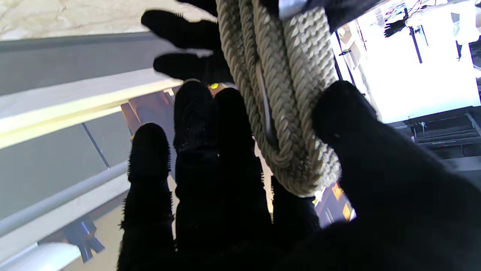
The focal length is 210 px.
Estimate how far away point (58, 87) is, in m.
0.33
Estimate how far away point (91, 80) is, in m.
0.36
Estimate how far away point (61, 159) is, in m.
0.30
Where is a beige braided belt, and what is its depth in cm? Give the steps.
Location: (278, 52)
Endpoints: (272, 17), (298, 195)
Size in the image = √((298 - 272)² + (195 - 17)²) = 180 px
True size ≈ 8.0 cm
Depth = focal length × true size / size in the image = 210 × 8.0 / 180 = 9.3 cm
